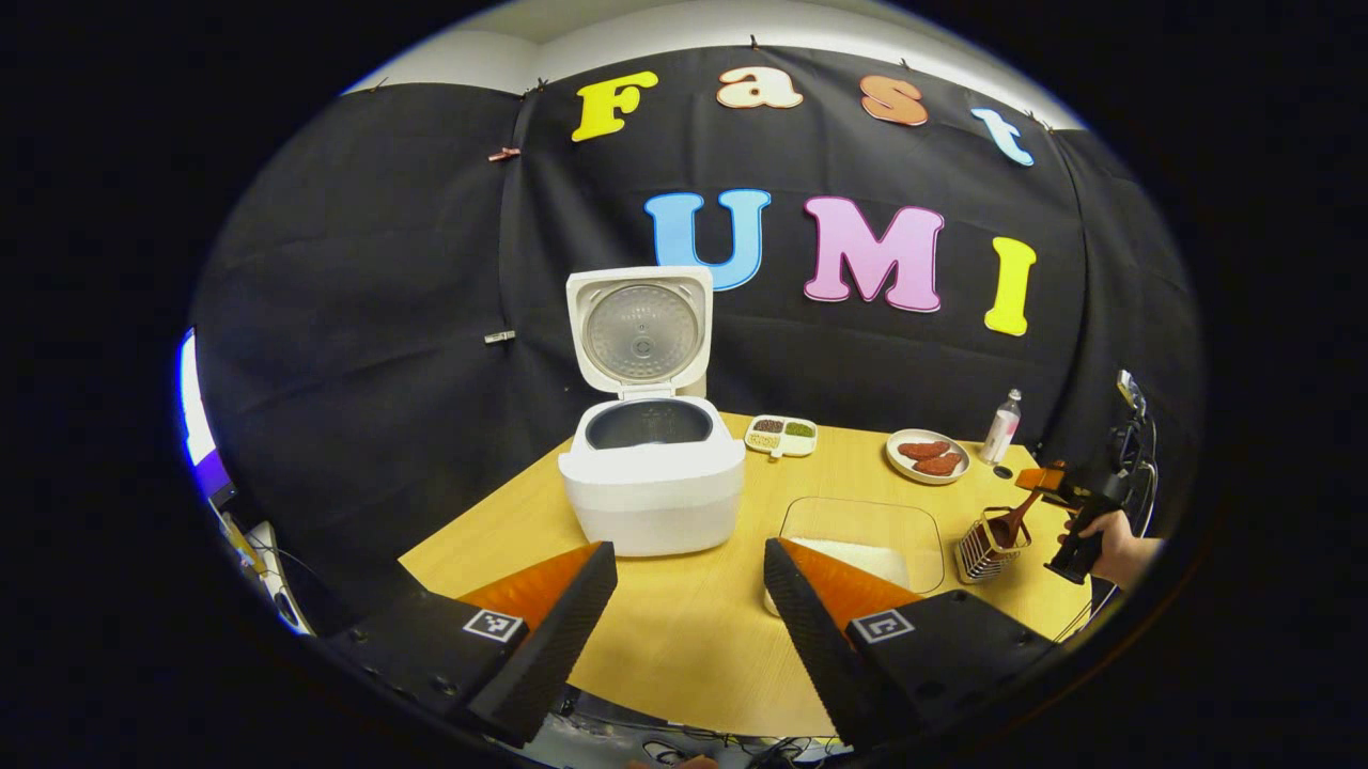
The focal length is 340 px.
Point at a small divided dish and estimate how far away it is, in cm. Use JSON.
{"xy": [781, 436], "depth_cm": 72.6}
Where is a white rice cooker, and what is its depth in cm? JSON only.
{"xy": [653, 460], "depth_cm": 37.7}
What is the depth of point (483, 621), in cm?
6.3
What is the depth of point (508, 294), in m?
0.924
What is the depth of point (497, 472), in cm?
98.1
